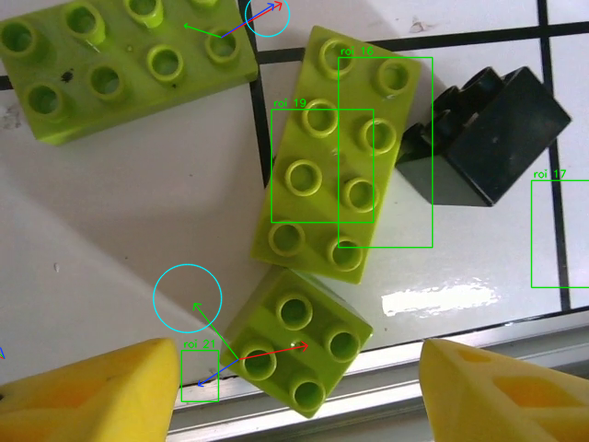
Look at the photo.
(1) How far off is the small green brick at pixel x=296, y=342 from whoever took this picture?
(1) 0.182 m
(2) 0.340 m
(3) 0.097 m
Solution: (3)
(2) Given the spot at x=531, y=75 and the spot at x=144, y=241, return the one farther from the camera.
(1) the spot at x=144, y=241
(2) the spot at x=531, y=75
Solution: (1)
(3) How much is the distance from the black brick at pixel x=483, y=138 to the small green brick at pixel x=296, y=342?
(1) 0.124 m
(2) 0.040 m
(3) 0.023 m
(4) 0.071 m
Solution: (4)
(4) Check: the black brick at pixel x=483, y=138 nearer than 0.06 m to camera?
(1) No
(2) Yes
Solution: (1)
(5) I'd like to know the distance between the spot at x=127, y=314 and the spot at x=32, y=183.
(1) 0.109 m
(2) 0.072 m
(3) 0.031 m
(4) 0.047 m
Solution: (4)
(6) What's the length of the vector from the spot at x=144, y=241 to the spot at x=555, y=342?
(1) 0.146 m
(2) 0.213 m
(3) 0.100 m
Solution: (1)
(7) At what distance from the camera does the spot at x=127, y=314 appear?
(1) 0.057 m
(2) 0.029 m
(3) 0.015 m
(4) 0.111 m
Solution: (4)
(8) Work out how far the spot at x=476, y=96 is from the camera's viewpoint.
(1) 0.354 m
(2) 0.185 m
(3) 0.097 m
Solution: (3)
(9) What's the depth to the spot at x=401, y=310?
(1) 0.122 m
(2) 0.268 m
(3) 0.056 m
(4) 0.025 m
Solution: (1)
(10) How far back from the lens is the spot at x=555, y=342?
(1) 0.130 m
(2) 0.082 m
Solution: (1)
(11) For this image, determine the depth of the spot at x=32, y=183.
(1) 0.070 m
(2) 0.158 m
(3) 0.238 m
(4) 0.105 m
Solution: (4)
